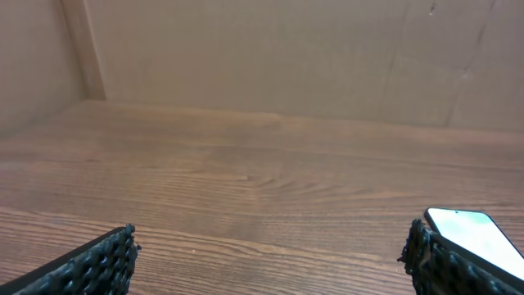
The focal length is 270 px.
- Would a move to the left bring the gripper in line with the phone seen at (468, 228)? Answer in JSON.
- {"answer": false}
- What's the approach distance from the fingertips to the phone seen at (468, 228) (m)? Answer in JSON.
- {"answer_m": 0.169}
